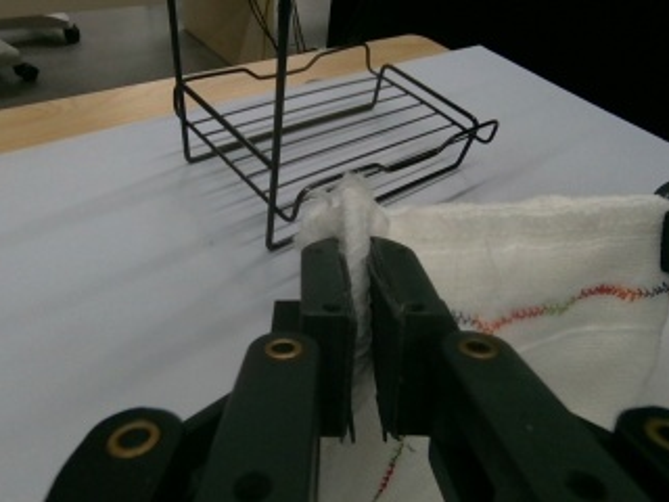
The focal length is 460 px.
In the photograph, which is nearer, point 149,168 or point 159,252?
point 159,252

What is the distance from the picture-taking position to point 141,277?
9.94 inches

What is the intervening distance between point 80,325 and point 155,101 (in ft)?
0.873

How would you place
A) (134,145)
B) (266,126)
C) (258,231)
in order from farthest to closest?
(266,126)
(134,145)
(258,231)

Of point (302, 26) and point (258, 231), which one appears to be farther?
point (302, 26)

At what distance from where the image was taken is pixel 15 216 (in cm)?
26.6

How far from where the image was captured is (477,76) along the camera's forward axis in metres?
0.545

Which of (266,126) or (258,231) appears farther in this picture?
(266,126)

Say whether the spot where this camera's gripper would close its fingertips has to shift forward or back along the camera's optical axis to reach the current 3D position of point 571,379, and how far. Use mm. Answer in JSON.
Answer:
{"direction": "forward", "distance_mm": 46}

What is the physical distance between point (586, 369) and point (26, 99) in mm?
1732

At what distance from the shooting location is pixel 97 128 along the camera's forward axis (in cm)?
37.2

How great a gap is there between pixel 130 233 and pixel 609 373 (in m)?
0.254

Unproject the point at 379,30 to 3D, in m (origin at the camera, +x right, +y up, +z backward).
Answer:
(0.149, 0.745, -1.539)

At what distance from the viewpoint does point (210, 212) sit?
0.985 ft

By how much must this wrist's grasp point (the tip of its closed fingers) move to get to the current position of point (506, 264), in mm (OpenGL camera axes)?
(46, 4, -18)

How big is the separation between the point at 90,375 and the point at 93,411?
0.018 m

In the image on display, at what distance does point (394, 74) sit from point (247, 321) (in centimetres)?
37.1

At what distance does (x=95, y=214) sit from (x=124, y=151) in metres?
0.070

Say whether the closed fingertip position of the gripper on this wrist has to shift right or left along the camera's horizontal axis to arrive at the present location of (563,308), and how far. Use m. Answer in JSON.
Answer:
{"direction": "right", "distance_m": 0.067}

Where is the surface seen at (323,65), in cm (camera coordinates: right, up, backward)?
(-1.5, 22.0, -53.9)

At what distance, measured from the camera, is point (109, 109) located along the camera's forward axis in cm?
39.6

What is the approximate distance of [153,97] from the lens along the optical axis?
0.423 m

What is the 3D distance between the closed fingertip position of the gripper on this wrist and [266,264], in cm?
16.9

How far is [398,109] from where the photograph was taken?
454 mm

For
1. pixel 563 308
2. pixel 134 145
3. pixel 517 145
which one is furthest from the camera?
pixel 517 145

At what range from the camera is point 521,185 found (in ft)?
1.287

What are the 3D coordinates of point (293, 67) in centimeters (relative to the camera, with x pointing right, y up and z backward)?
(-4.8, 21.2, -52.3)
